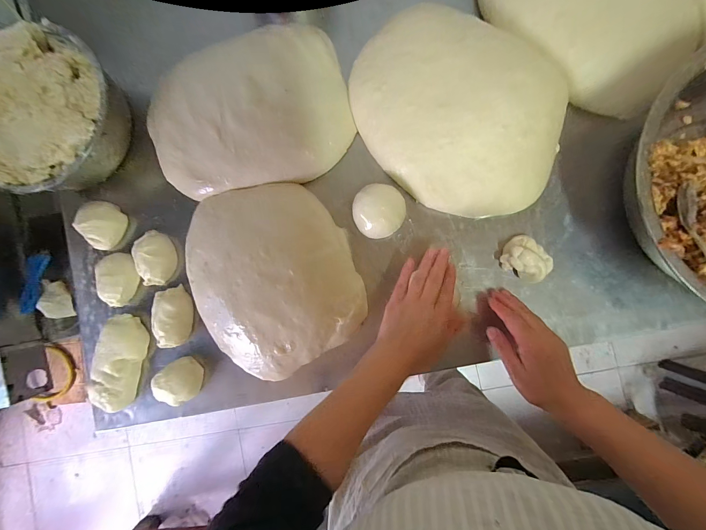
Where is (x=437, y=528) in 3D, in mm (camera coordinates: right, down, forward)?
(54, 168, 196)

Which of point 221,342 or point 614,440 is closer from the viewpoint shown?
point 614,440

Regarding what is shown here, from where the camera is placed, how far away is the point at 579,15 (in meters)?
0.414

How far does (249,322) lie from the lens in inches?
16.89

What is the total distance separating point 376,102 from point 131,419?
0.627 metres

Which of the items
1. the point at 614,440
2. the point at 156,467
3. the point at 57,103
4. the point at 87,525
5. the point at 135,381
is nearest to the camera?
the point at 614,440

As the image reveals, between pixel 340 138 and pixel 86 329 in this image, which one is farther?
pixel 86 329

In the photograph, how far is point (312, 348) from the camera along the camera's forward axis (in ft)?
1.459

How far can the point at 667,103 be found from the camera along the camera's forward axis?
0.351 meters

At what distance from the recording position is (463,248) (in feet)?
1.524

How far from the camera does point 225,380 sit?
50.0cm

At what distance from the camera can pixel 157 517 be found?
1.363 m

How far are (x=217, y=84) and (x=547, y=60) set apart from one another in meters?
0.474

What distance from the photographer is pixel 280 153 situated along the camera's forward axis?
1.502 feet

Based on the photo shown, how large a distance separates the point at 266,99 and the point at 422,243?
31.0 centimetres

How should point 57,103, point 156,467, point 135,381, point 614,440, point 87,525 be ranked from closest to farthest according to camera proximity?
point 614,440 < point 57,103 < point 135,381 < point 156,467 < point 87,525

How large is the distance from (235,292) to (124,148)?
32.7 centimetres

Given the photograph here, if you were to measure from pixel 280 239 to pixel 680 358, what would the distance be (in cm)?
159.1

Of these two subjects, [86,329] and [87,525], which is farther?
[87,525]

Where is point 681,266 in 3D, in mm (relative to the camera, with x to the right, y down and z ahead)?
(360, 2, 337)

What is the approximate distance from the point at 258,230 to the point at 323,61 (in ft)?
0.898

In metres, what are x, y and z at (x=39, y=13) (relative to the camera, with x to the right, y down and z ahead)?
(-0.628, -0.504, 0.617)

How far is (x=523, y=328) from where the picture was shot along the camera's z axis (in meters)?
0.385
